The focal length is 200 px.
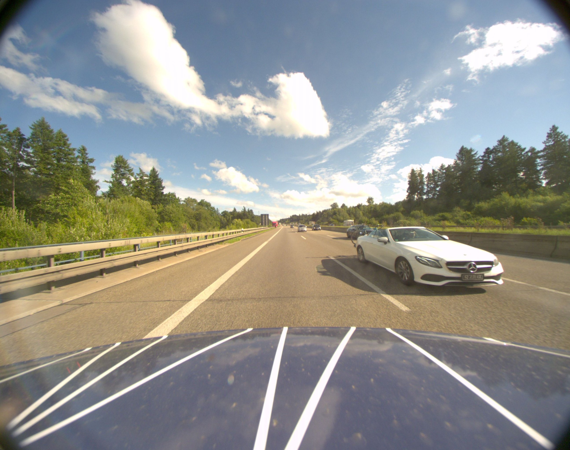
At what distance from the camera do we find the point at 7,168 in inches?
1672

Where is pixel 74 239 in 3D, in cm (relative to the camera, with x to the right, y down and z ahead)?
(-1420, 82, 1341)

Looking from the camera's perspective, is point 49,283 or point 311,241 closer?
point 49,283

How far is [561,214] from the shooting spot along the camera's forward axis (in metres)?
44.1

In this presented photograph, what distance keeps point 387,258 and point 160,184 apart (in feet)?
280

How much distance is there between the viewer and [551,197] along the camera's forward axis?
53.0m

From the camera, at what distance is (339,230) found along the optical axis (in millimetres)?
39271

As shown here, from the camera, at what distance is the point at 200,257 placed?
1090 cm

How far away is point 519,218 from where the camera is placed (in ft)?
179

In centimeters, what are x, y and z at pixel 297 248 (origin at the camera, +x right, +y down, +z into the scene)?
(82, 149, 1406)

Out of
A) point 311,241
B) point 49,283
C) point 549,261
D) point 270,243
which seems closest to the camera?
point 49,283

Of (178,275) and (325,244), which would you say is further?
(325,244)

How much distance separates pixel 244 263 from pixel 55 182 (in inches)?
2511

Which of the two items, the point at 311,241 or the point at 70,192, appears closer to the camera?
the point at 311,241

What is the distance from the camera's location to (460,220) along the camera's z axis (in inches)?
2480

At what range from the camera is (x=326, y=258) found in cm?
981

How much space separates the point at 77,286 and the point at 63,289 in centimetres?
27

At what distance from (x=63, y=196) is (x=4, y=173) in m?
18.2

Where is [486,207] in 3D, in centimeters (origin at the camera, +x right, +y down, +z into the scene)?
(7366, -724, 7368)

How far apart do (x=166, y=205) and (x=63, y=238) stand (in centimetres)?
6500

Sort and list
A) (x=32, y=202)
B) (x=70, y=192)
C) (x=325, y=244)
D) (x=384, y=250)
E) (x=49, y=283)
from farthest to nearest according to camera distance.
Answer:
1. (x=32, y=202)
2. (x=70, y=192)
3. (x=325, y=244)
4. (x=384, y=250)
5. (x=49, y=283)

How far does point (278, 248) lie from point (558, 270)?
12.3 meters

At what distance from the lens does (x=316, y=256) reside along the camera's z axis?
1037 centimetres
